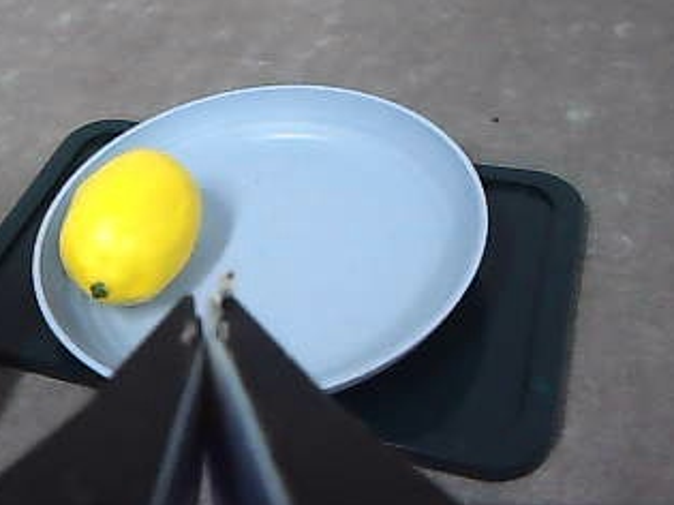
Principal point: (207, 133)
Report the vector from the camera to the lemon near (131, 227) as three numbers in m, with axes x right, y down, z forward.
(-0.031, 0.039, 0.397)
